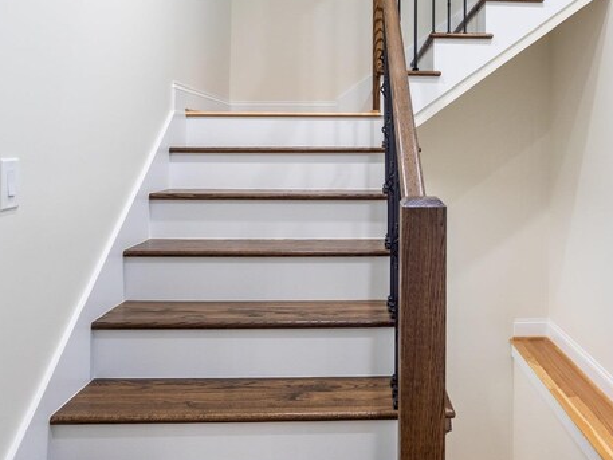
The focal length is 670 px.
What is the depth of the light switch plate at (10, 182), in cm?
151.0
